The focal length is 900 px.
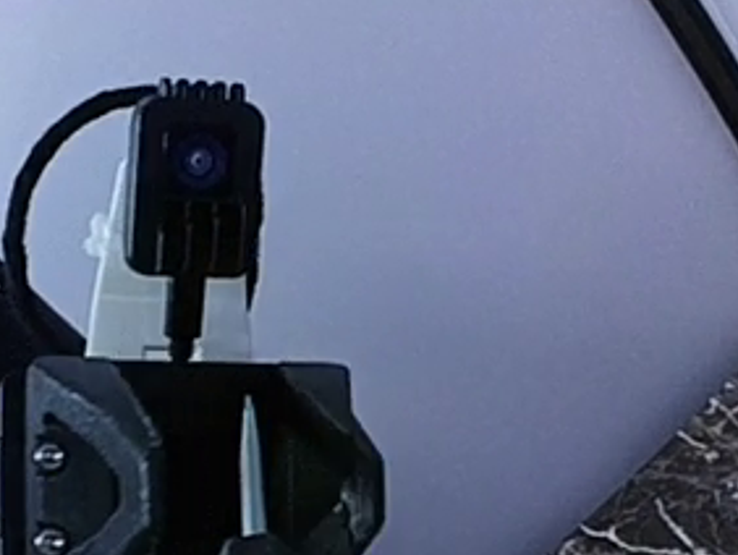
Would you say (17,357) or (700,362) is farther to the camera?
(700,362)

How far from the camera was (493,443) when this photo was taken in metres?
0.748

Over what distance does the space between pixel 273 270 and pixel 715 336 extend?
1.381ft

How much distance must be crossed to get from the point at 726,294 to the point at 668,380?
0.102m

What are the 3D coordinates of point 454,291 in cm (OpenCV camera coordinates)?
(6.9, 1.1, 73.2)

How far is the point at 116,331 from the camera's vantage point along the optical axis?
0.258 m

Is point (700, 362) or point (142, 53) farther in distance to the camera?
point (700, 362)

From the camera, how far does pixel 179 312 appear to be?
25.5 centimetres

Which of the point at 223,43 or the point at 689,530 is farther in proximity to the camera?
the point at 223,43

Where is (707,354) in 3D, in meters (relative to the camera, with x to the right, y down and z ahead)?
(0.320, 0.066, 0.804)

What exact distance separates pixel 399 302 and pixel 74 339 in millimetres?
428

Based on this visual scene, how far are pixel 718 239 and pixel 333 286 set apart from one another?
373 millimetres

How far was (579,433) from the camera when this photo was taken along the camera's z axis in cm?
77.0

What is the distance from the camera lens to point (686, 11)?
764 millimetres

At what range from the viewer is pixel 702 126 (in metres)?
0.795

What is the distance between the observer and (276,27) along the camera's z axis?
0.684 m

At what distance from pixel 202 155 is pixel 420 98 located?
0.496 meters

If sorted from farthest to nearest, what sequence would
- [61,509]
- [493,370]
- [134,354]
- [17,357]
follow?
[493,370]
[17,357]
[134,354]
[61,509]

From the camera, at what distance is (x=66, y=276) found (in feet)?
2.116

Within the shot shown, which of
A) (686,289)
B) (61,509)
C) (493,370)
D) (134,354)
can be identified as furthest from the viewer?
(686,289)

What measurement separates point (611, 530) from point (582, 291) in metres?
0.205

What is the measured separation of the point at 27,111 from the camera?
63.6 centimetres

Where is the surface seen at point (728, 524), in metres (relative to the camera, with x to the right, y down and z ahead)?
(0.262, 0.169, 0.594)
